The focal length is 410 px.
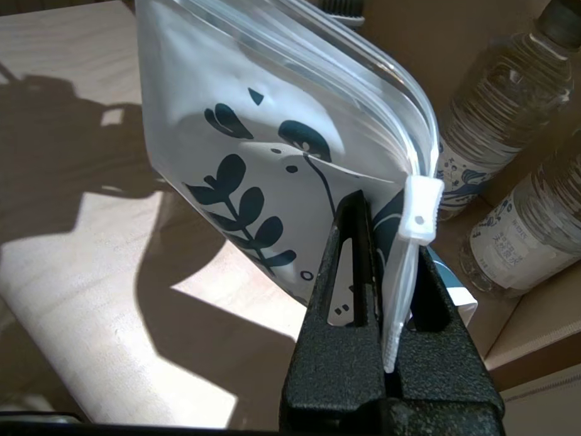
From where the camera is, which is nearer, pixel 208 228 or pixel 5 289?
pixel 5 289

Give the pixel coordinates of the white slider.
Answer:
(423, 211)

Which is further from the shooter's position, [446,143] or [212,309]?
[446,143]

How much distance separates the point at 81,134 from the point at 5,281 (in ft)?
0.415

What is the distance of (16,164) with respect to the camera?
301mm

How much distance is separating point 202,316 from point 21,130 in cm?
19.7

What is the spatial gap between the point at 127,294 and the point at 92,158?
11.6 centimetres

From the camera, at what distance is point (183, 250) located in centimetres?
28.8

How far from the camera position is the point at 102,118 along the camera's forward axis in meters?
0.344

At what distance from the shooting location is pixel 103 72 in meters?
0.378

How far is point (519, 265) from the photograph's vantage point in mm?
287

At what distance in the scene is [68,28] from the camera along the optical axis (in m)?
0.401

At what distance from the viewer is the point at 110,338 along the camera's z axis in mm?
246

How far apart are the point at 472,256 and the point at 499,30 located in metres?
0.187

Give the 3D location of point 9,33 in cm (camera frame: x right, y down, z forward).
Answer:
(-24.3, -16.1, 38.0)

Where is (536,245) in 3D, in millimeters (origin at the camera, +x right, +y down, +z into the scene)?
(173, 19, 269)

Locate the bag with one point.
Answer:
(245,117)

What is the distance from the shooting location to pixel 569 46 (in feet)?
0.770
